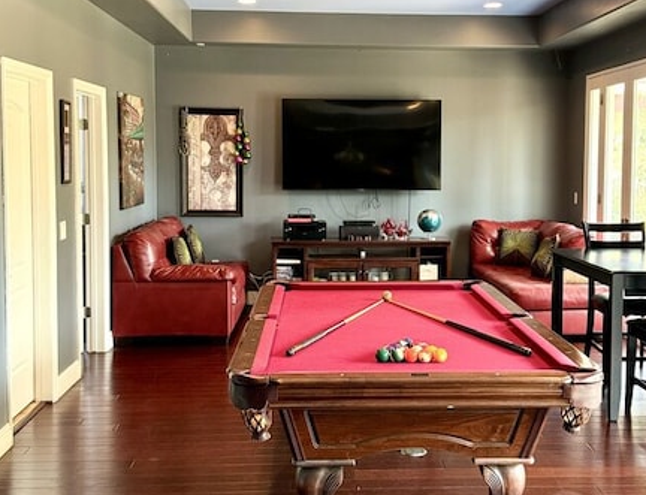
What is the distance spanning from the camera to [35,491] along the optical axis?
378 centimetres

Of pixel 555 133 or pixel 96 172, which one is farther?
pixel 555 133

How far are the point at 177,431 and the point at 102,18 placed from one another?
338 cm

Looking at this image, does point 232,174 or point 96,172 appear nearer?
point 96,172

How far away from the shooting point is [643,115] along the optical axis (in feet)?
21.1

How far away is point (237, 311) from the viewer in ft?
23.1

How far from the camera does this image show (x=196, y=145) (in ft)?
27.0

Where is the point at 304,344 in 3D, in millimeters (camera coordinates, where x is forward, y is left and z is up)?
(3124, 72, -385)

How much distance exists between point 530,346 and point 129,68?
5191 millimetres

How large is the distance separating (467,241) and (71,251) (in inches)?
173

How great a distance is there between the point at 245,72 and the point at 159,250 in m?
2.40

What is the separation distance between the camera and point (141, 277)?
255 inches

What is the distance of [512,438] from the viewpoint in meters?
2.83

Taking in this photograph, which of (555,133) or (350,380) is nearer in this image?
(350,380)

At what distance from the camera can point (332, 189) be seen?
823 centimetres

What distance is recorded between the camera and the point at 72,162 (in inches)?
218

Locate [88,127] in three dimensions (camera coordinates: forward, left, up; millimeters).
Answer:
(6053, 1783, 917)

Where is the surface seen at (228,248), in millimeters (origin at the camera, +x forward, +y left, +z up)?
(8390, 1006, -13)

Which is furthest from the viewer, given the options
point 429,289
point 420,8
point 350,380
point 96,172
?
point 420,8

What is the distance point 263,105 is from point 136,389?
150 inches

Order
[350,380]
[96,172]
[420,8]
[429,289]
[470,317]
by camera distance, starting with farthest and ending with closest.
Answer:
1. [420,8]
2. [96,172]
3. [429,289]
4. [470,317]
5. [350,380]

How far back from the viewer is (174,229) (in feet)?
24.6

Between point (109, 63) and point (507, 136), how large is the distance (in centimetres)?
423
